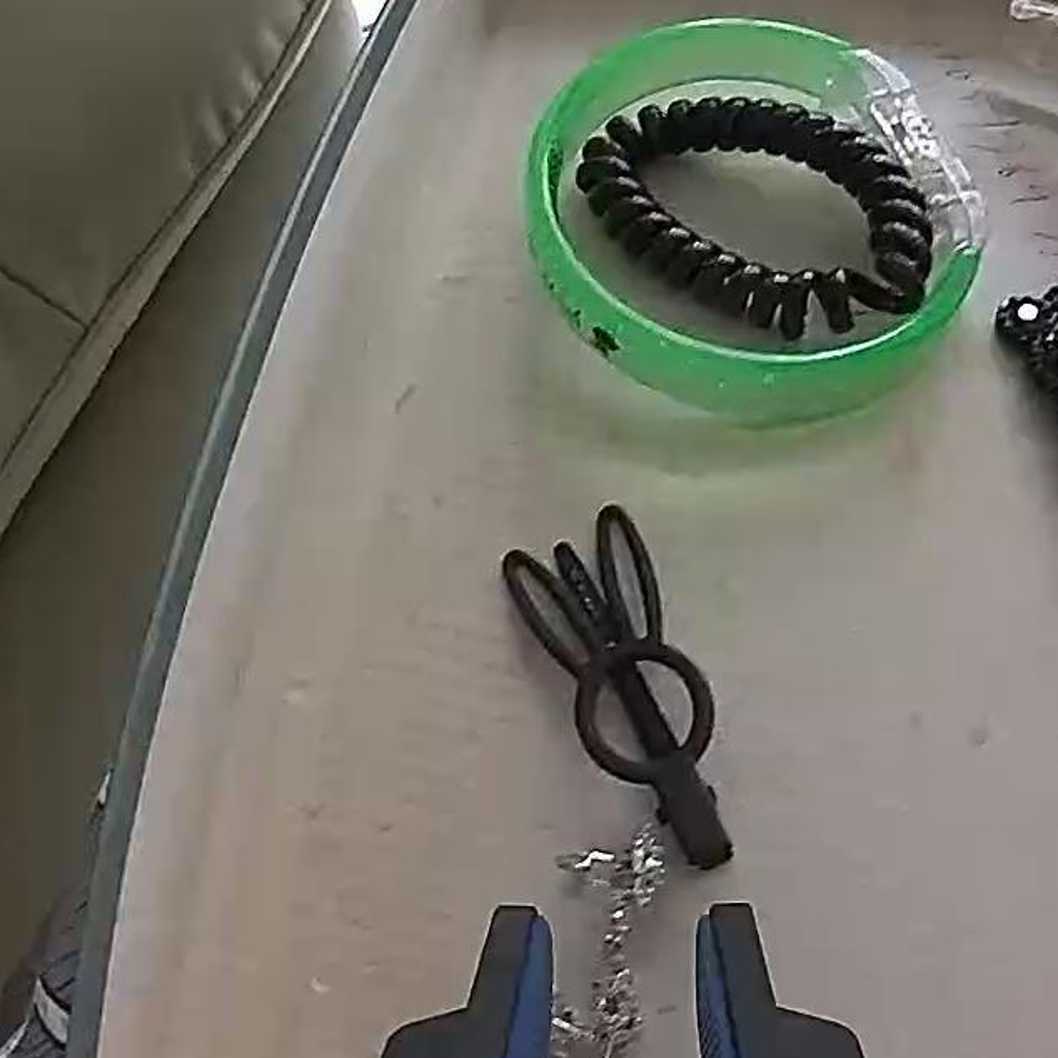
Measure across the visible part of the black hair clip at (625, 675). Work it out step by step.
Physical size ≈ 5.4 cm
Edges: (564, 542), (716, 869)
Size in pixels = √((716 − 564)² + (869 − 542)²) = 361 px
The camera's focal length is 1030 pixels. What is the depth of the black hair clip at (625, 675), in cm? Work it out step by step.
Distance = focal length × physical size ÷ size in pixels = 1030 × 5.4 ÷ 361 = 15.4 cm
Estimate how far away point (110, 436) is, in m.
0.418
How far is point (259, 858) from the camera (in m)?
0.148
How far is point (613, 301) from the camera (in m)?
0.146
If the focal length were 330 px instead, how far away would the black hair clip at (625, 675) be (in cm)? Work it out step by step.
Distance = focal length × physical size ÷ size in pixels = 330 × 5.4 ÷ 361 = 4.9 cm
